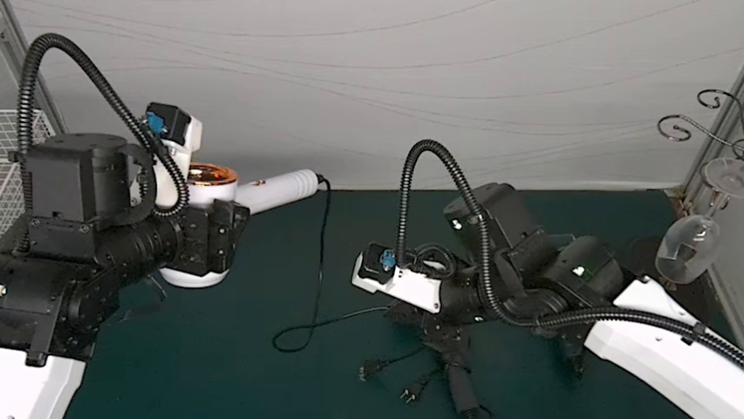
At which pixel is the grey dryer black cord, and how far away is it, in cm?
(411, 396), 95.5 cm
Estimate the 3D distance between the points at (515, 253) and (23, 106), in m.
0.399
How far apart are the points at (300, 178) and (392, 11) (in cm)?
38.7
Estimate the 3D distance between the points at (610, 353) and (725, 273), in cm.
81.8
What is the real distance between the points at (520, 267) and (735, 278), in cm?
80.5
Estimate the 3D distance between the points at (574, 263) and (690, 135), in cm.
45.0
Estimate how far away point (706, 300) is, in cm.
107.3
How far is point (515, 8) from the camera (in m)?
0.987
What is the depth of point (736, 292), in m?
1.155
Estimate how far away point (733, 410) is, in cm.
45.7
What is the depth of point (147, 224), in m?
0.540
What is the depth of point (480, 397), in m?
0.946
